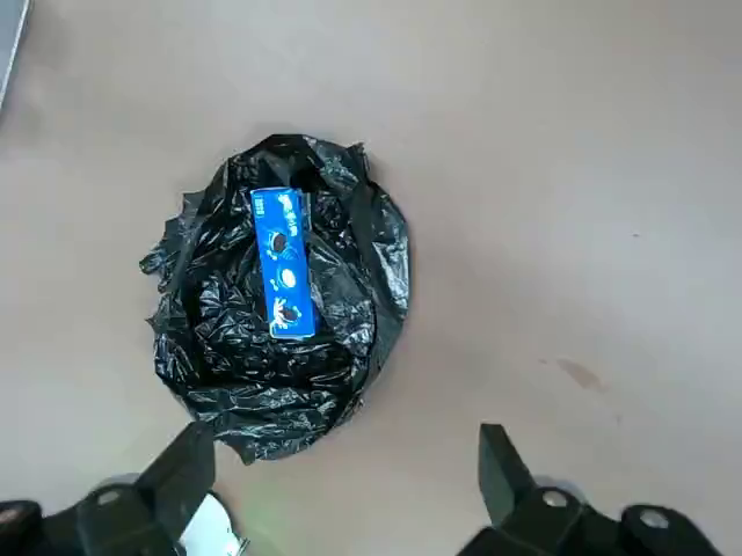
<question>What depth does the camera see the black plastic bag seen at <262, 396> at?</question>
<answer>0.572 m</answer>
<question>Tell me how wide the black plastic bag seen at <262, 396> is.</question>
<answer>0.359 m</answer>
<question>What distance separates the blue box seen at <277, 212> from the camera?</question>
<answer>0.494 m</answer>
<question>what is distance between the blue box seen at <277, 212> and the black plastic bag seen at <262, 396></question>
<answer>0.238 m</answer>
